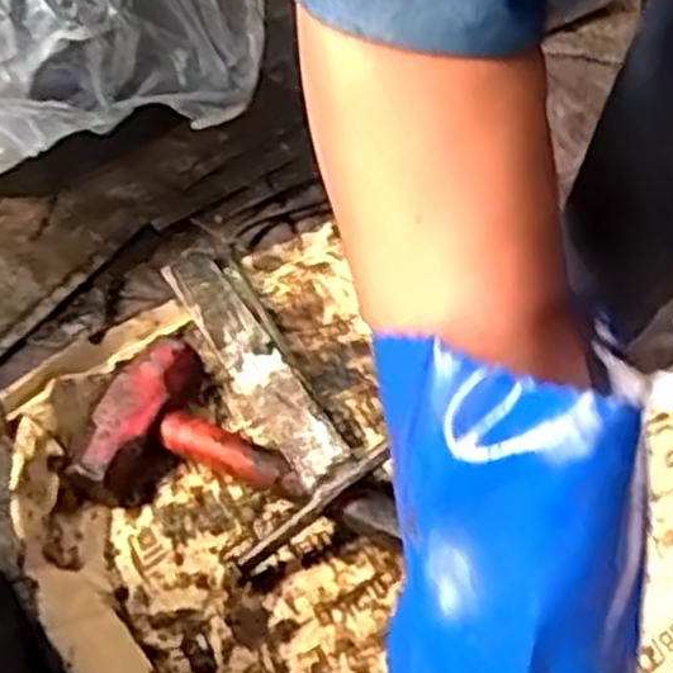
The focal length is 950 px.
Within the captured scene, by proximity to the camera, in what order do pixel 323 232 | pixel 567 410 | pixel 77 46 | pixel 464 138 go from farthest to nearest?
pixel 323 232, pixel 77 46, pixel 464 138, pixel 567 410

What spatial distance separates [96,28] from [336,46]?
1.222 ft

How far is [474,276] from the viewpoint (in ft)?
0.911

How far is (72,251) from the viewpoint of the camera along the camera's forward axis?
708 millimetres

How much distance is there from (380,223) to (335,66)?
5.0 centimetres

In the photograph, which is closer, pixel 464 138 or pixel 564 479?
pixel 564 479

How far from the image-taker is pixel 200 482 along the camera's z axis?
23.94 inches

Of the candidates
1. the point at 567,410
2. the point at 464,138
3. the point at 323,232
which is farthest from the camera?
the point at 323,232

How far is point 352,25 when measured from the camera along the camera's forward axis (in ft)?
0.895

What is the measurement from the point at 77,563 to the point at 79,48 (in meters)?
0.322

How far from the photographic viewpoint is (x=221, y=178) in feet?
2.373

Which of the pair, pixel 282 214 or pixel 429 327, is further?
pixel 282 214

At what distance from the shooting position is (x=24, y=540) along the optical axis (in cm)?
56.6

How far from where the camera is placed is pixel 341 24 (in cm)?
27.5

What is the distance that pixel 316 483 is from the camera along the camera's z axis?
1.880 feet

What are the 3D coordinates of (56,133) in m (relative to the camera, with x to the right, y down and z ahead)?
(-0.187, -0.136, 0.639)

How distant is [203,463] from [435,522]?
372 millimetres

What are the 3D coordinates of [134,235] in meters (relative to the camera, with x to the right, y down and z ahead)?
(-0.148, -0.075, 0.704)

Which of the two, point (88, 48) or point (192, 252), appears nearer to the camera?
point (88, 48)

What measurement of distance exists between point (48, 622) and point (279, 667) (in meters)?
0.128

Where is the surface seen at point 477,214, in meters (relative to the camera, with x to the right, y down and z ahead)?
(0.042, -0.036, 0.276)

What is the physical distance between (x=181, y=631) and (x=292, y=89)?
429mm

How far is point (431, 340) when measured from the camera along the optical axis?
267 mm
